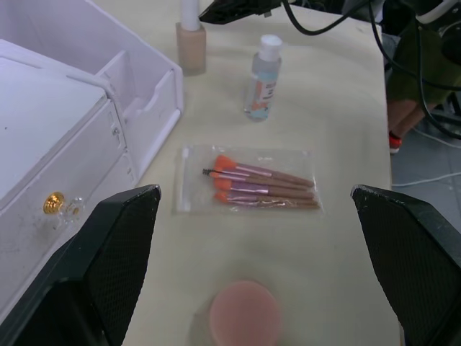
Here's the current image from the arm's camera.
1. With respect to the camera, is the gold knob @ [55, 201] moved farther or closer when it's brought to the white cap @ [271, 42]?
farther
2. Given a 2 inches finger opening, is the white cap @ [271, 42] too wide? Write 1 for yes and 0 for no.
0
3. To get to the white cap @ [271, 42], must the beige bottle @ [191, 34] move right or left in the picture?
right
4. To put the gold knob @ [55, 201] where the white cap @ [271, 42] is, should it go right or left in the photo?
right
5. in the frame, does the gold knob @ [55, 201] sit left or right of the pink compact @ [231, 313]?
left
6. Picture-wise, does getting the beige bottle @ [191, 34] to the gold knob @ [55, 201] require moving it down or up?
down
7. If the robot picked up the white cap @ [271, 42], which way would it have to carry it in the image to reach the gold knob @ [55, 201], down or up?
down
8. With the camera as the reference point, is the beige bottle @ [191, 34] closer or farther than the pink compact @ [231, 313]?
farther
